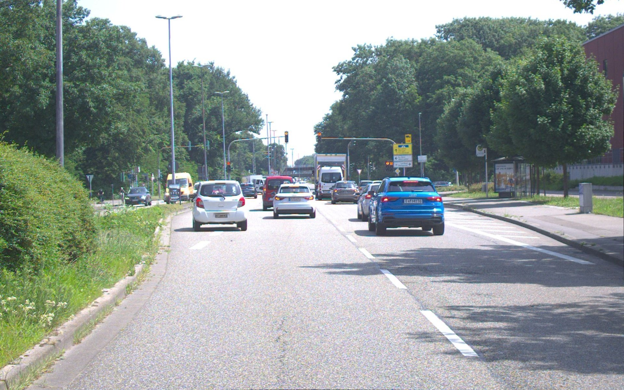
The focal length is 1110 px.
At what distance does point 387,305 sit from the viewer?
43.8 feet

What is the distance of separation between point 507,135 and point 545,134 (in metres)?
10.5

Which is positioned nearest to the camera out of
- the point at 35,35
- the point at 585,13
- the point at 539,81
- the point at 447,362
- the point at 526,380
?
the point at 526,380

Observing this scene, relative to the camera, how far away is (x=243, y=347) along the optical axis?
9.98 metres

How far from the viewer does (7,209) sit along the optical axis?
11.1m

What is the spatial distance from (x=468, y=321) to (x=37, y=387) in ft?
17.4

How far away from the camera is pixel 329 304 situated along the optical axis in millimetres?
13599

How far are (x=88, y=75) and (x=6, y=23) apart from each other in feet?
106

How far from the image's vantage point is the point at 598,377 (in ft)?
28.2

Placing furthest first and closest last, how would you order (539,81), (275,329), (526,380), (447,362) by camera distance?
(539,81) → (275,329) → (447,362) → (526,380)

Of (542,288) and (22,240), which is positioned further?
(542,288)

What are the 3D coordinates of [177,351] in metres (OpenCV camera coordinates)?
(-1.15, 1.38, 9.65)

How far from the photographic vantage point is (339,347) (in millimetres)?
10031

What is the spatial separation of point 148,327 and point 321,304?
9.54 ft

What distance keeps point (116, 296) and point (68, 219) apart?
3.67 feet

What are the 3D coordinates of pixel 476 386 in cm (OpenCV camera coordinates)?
(121, 141, 806)

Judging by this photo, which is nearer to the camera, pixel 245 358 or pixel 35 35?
pixel 245 358

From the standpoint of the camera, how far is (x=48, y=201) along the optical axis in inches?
461

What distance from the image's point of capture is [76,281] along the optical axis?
40.4ft

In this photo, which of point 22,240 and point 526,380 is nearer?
point 526,380

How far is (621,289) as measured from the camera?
51.2 feet

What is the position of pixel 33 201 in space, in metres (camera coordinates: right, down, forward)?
(-2.86, 0.11, 11.51)

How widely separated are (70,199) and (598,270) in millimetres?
9187
